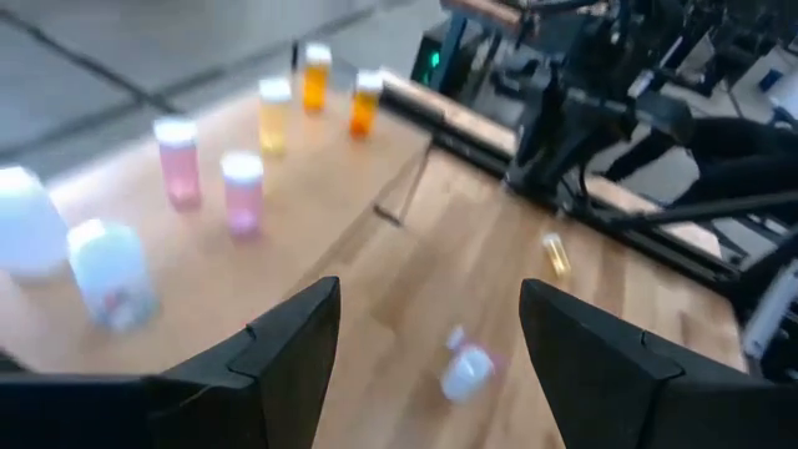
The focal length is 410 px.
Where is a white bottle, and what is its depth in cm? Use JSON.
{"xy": [106, 251], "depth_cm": 20.5}
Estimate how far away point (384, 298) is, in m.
0.48
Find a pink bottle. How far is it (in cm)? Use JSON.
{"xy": [172, 129], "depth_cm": 27.7}
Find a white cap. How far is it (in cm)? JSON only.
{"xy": [272, 86], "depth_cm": 34.5}
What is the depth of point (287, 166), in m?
0.37
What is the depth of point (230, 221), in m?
0.30
